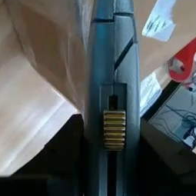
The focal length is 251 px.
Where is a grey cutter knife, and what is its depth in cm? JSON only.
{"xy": [109, 61], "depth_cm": 7.9}
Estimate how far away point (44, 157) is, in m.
0.068
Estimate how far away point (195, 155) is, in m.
0.069
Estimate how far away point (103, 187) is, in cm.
8.0
